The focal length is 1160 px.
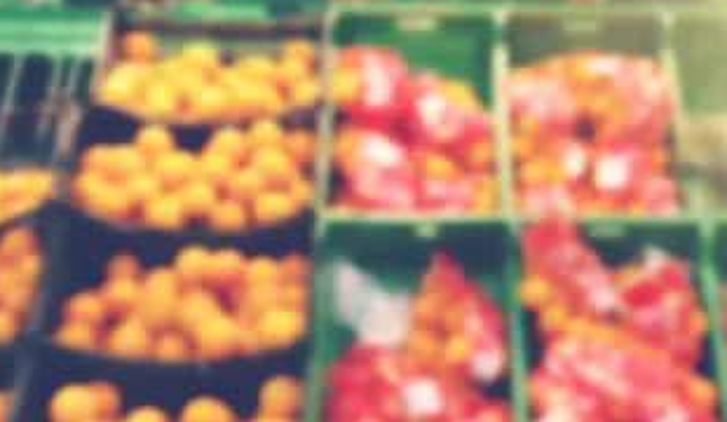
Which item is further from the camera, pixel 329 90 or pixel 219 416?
pixel 329 90

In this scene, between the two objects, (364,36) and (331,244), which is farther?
(364,36)

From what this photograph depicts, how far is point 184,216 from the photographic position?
3065 mm

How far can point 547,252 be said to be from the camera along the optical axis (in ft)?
9.62

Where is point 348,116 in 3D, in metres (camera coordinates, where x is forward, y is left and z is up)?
(3.45, 0.04, 0.28)

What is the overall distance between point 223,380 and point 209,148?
0.72 metres

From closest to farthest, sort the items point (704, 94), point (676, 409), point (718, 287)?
point (676, 409) < point (718, 287) < point (704, 94)

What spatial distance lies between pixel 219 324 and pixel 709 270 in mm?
1275

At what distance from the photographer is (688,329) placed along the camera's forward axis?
2.86 metres

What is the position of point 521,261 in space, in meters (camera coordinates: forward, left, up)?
(3.01, -0.41, -0.13)

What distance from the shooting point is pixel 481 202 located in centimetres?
317

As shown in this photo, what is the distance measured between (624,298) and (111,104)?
4.97ft

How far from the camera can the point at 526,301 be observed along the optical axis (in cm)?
292

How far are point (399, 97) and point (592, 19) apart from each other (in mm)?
774

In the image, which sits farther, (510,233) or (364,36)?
(364,36)

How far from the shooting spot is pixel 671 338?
2.84 m

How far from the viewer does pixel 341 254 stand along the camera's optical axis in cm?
316

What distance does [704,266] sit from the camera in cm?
301

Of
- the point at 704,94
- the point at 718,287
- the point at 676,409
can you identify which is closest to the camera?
the point at 676,409

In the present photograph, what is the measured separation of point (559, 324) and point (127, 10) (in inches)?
69.8

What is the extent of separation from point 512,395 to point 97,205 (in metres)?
1.16

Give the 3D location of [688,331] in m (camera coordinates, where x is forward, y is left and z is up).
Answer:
(2.86, -0.82, -0.31)

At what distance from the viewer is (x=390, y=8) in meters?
3.72
